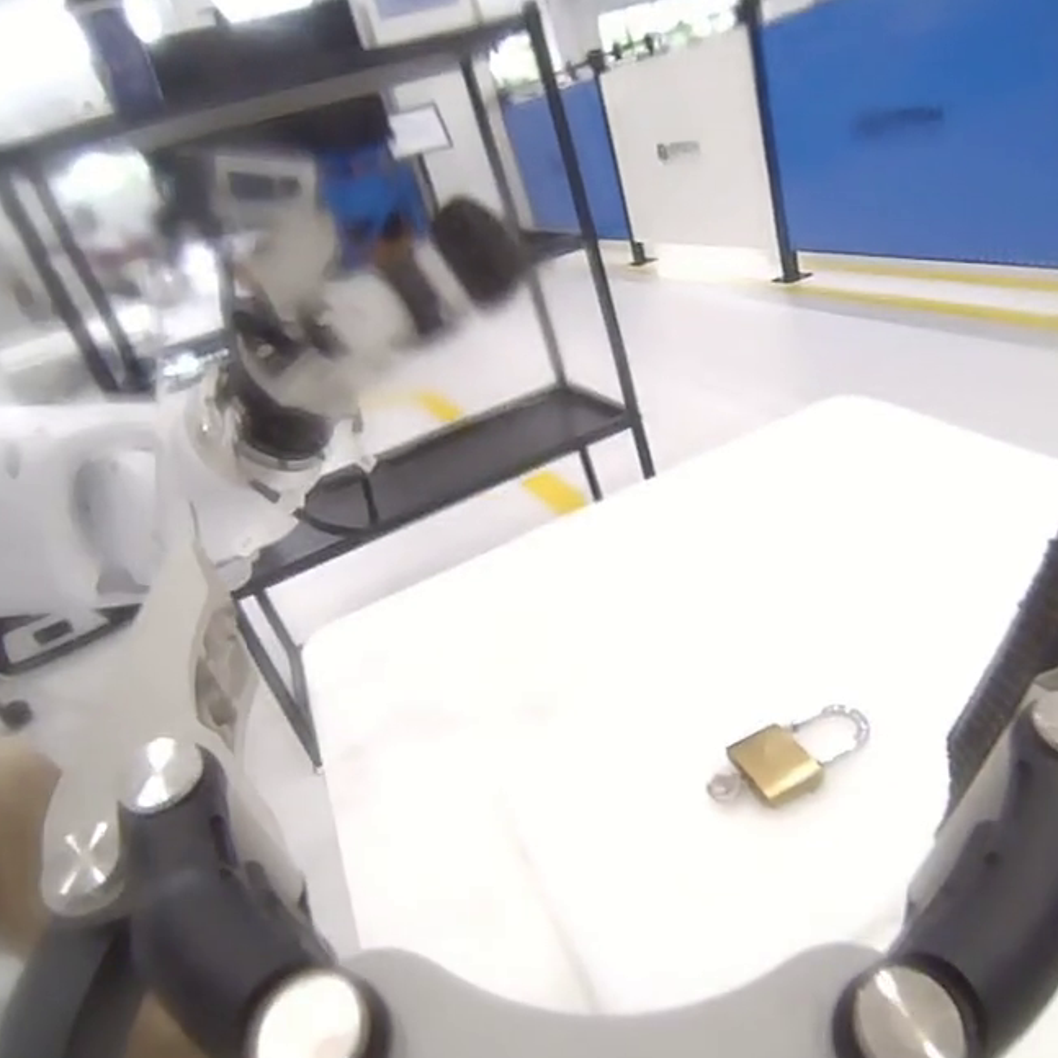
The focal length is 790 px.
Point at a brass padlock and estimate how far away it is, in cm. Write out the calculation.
Pixel: (772, 764)
Opposite edges: (713, 796), (865, 720)
Span in the image = √((865 - 713)² + (796 - 720)²) = 170 px
Actual span ≈ 9.6 cm
Distance from the camera = focal length · actual span / span in the image = 790 · 9.6 / 170 = 44.6 cm
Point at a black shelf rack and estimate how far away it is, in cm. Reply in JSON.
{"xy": [540, 427], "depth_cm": 161.5}
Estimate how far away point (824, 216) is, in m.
3.304
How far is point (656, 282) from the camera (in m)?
4.359
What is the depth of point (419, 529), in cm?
238.0
